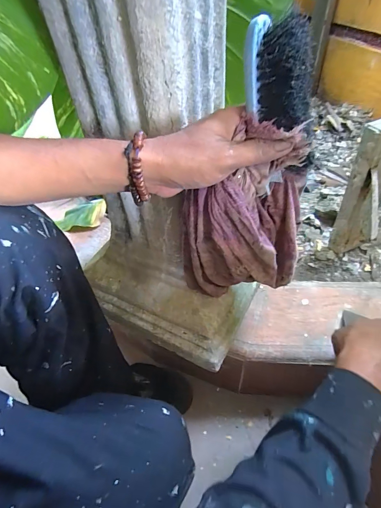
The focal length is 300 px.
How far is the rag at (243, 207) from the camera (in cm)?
35.1
